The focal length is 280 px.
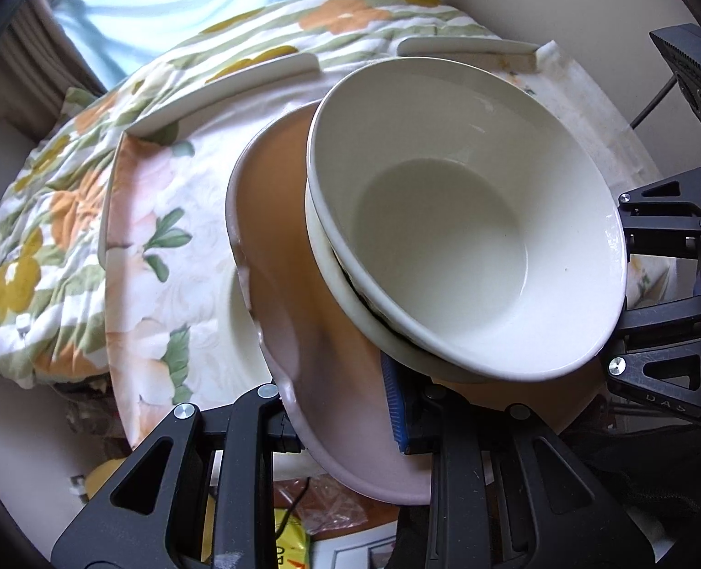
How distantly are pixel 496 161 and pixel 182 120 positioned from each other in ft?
1.131

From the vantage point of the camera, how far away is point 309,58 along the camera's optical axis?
248 mm

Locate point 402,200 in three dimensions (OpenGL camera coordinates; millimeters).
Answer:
(20, 33, -105)

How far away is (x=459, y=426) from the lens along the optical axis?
6.3 cm

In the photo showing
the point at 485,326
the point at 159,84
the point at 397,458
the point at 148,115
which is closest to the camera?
the point at 397,458

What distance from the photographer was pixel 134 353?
0.195m

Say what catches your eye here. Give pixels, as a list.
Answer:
- floral quilt (56, 194)
- pink wavy-rimmed plate (287, 280)

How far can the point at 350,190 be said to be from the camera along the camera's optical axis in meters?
0.096

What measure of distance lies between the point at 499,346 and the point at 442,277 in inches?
1.31

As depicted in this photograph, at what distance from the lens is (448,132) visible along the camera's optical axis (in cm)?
10.2

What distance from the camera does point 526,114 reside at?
0.083 metres

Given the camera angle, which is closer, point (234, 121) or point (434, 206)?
point (434, 206)

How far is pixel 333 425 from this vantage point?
0.073 metres

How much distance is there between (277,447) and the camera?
0.220 feet

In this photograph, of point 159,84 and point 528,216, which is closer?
point 528,216

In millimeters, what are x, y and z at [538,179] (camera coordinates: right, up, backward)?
(80, 43, -94)

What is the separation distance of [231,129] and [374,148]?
24.0 cm

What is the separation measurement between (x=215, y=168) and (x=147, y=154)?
124 millimetres
